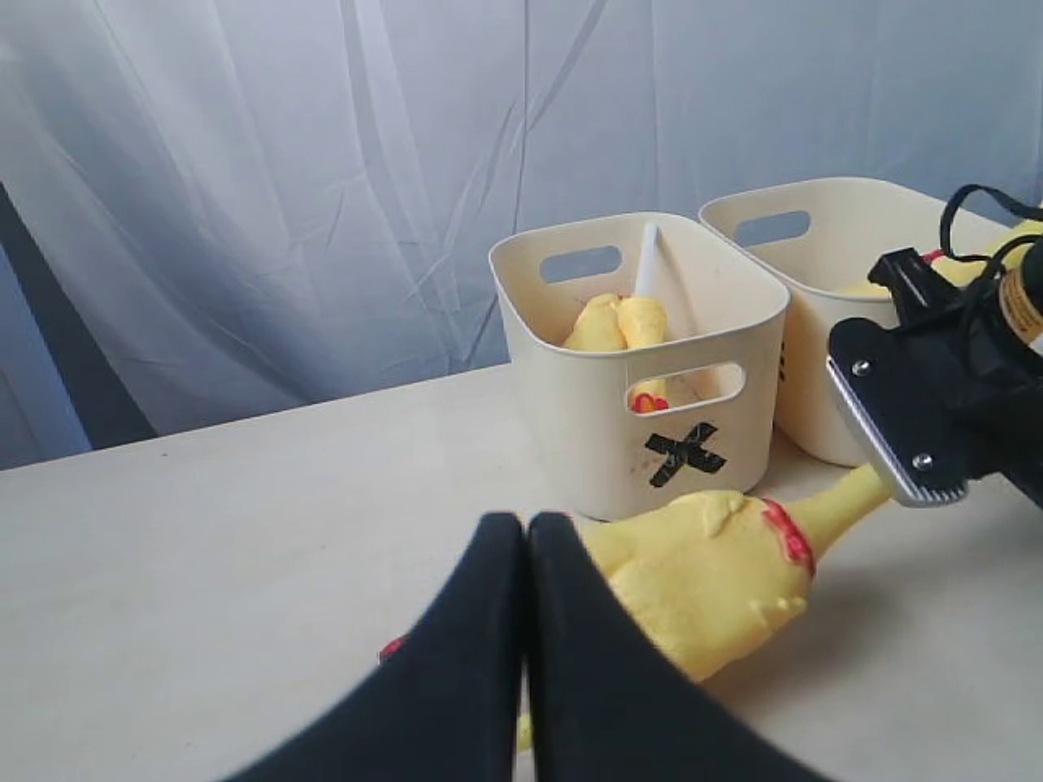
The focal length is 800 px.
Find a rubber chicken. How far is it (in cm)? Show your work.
Position in the image: (711, 571)
Edges: (727, 491), (776, 630)
Apparent size = √((776 - 727)² + (630 - 491)²) = 147 px
True size ≈ 6.7 cm
Depth = focal length · true size / apparent size = 800 · 6.7 / 147 = 36.5 cm
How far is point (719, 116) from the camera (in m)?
0.876
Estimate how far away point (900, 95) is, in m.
0.896
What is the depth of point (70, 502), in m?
0.665
